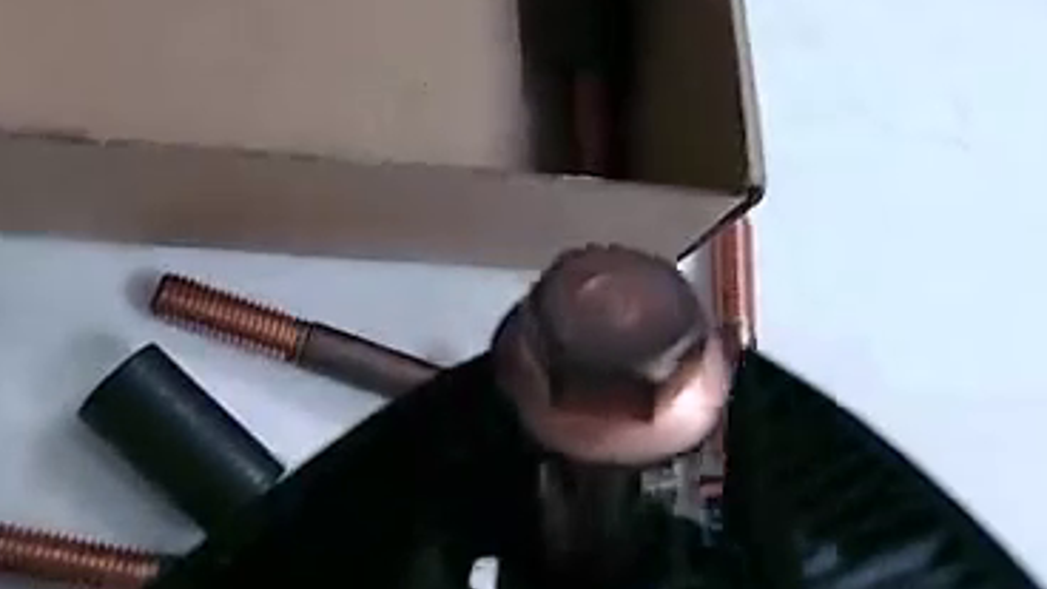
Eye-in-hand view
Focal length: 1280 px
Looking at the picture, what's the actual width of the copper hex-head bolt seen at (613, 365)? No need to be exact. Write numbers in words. Two centimetres.
